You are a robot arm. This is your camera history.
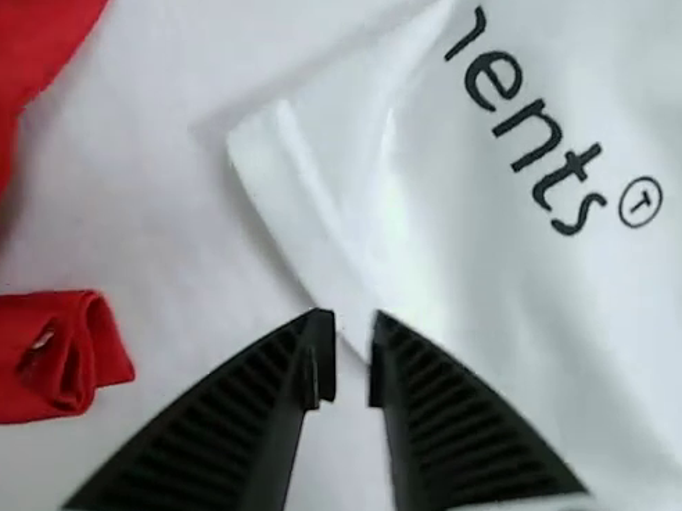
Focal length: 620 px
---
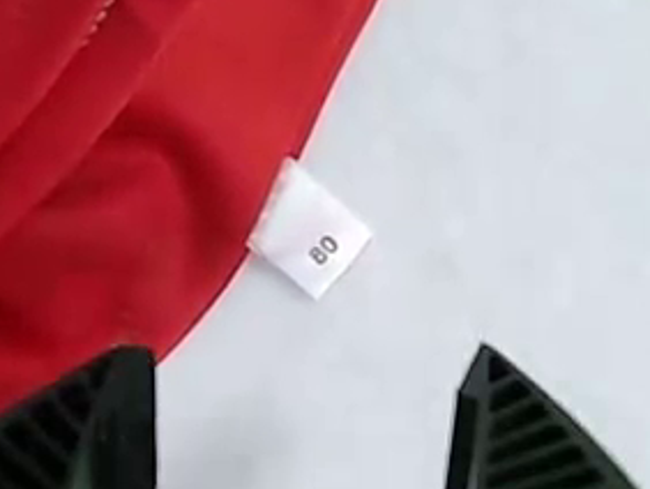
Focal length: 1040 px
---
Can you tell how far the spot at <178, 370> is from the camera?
16.8 centimetres.
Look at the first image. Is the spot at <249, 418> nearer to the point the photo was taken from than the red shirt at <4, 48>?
yes
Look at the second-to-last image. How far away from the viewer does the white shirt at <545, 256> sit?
I'd say 16.8 centimetres.
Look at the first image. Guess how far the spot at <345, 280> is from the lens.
I'd estimate 17.5 centimetres.
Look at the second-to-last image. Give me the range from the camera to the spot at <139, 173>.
16.9 centimetres or so.
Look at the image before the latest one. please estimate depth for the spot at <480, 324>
Depth: 17.7 centimetres.
